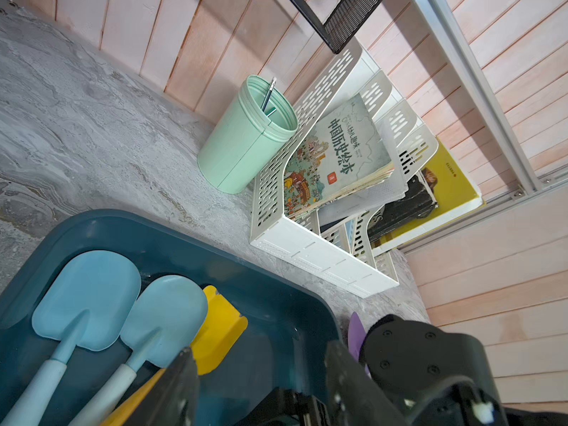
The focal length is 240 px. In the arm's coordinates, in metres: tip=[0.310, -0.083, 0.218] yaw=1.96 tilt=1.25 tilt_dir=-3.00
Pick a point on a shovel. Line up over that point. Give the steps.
Shovel: pixel (82, 311)
Going straight down, the gripper lands at: (133, 396)
Gap right in the image ≈ -0.066 m
Gap up in the image ≈ 0.056 m
Image right, in the arm's axes = (cos(yaw), sin(yaw)) = (cos(1.96), sin(1.96)) = (-0.379, 0.925)
Image up, in the arm's axes = (-sin(yaw), cos(yaw)) = (-0.925, -0.379)
Move = gap right × image right + gap up × image up = -0.066 × (-0.379, 0.925) + 0.056 × (-0.925, -0.379) = (-0.027, -0.082) m
Target = tip + move = (0.310, -0.083) + (-0.027, -0.082) = (0.283, -0.165) m
Distance to move = √((-0.027)² + (-0.082)²) = 0.086 m
Lined up before the move (within 0.02 m)? 0.086 ≥ 0.02, so no
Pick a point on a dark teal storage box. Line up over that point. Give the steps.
Dark teal storage box: pixel (276, 355)
Going straight down, the gripper lands at: (133, 396)
Gap right in the image ≈ 0.172 m
Gap up in the image ≈ 0.053 m
Image right, in the arm's axes = (cos(yaw), sin(yaw)) = (cos(1.96), sin(1.96)) = (-0.379, 0.925)
Image up, in the arm's axes = (-sin(yaw), cos(yaw)) = (-0.925, -0.379)
Move = gap right × image right + gap up × image up = 0.172 × (-0.379, 0.925) + 0.053 × (-0.925, -0.379) = (-0.114, 0.139) m
Target = tip + move = (0.310, -0.083) + (-0.114, 0.139) = (0.196, 0.056) m
Distance to move = √((-0.114)² + 0.139²) = 0.180 m
Lined up before the move (within 0.02 m)? 0.180 ≥ 0.02, so no
